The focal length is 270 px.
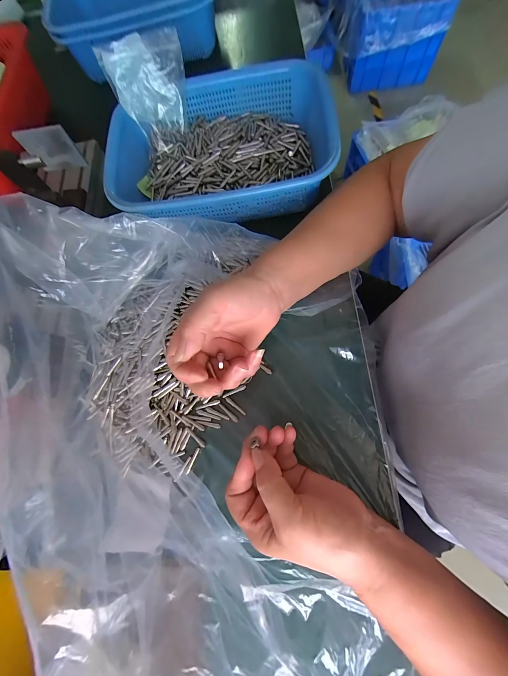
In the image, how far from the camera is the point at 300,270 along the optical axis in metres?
0.27

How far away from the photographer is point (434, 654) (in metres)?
0.19

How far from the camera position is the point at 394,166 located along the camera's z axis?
11.35 inches

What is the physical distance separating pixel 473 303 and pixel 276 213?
26.0 cm

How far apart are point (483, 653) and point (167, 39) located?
665mm

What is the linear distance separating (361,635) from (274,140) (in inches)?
21.81

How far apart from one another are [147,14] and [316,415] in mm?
686

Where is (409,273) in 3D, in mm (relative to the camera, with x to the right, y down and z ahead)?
(455, -191, 789)

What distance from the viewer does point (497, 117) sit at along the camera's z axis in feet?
0.62

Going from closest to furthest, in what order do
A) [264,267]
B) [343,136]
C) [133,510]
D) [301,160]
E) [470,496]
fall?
[470,496]
[264,267]
[133,510]
[301,160]
[343,136]

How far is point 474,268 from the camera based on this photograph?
19.5cm

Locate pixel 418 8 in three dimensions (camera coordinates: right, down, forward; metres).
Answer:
(0.702, -1.407, 1.147)

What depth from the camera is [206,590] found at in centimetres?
20.5

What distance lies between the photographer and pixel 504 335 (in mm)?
167

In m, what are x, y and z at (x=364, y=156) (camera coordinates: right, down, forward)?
(0.466, -0.769, 1.139)

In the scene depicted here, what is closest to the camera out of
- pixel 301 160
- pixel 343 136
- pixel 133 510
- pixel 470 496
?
pixel 470 496

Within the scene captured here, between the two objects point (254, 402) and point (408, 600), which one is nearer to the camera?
point (408, 600)

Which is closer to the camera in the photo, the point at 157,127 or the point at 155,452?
the point at 155,452

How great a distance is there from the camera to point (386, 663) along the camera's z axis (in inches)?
8.88

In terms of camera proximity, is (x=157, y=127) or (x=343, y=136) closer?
(x=157, y=127)

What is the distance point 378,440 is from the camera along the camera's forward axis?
10.90 inches

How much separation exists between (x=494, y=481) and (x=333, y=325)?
190mm

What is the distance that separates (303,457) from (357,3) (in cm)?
213.6
